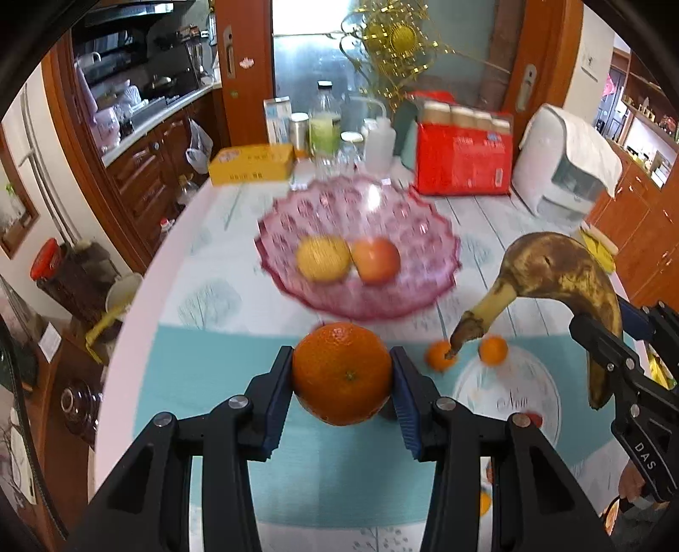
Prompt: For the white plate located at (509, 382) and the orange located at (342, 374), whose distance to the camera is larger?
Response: white plate

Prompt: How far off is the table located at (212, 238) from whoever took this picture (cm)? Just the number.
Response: 41.7

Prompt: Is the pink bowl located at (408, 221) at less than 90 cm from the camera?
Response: yep

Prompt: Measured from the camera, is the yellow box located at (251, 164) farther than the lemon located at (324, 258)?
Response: yep

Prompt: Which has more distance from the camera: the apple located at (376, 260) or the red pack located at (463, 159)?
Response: red pack

